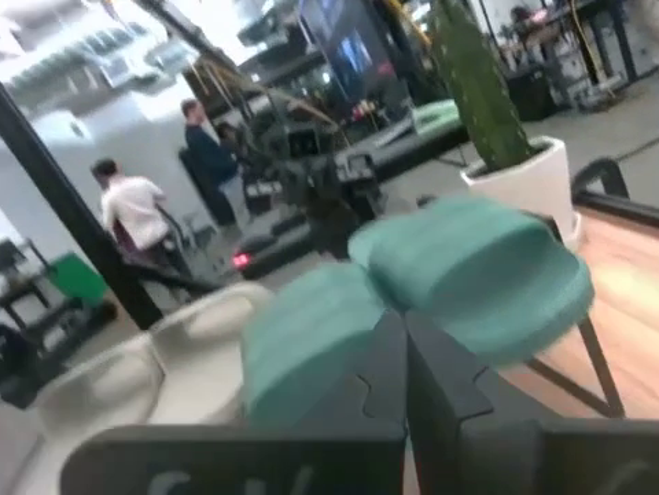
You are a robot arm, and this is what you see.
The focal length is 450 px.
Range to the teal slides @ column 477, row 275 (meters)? 0.250 m
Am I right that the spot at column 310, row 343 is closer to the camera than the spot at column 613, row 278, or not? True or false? true
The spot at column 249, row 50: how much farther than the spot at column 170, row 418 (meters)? 5.066 m
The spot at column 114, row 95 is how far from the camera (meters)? 5.232 m
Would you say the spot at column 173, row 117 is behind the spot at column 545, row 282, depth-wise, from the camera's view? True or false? true
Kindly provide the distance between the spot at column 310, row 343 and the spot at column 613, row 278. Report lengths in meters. 0.407 m
